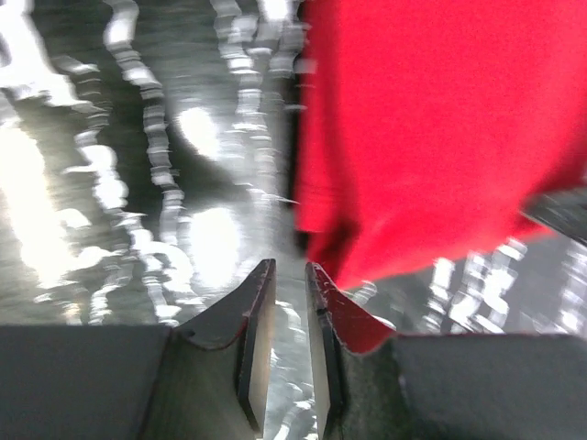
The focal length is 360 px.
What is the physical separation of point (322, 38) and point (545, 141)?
189 millimetres

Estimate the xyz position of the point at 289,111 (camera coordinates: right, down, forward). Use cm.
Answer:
(-0.3, -5.7, 18.0)

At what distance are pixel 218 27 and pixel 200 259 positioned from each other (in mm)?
111

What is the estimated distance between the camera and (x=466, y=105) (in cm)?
21.8

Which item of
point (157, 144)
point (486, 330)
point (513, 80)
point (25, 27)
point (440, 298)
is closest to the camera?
point (25, 27)

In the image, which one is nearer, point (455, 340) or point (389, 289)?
point (455, 340)

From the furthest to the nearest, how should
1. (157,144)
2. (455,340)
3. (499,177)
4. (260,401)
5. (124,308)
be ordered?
(499,177), (124,308), (157,144), (260,401), (455,340)

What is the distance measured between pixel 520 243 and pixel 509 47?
0.176 metres

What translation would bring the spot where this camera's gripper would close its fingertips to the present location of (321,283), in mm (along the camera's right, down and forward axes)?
(10, 0, -34)

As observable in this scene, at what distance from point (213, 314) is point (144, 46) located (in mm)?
118

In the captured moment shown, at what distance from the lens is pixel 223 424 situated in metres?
0.067

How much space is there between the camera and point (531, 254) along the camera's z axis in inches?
13.03

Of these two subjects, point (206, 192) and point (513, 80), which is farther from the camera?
point (513, 80)

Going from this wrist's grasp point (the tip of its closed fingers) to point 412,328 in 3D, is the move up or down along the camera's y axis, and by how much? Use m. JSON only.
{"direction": "down", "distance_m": 0.068}

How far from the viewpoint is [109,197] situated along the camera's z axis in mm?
159

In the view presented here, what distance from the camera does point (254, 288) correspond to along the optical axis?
109mm

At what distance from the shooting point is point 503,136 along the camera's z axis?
0.239m

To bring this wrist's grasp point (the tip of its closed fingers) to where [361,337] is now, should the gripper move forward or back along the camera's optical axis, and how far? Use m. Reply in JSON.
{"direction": "back", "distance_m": 0.076}

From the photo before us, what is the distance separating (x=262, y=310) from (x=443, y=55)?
0.583ft

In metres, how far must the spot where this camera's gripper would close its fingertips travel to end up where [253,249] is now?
0.057

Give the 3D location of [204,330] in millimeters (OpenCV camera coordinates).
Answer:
(-19, 23, 76)

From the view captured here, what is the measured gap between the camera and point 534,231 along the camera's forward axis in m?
0.290

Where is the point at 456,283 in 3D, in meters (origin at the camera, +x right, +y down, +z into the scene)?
(0.135, 0.050, 0.297)

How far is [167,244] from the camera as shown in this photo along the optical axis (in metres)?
0.179

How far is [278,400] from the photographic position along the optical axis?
257 millimetres
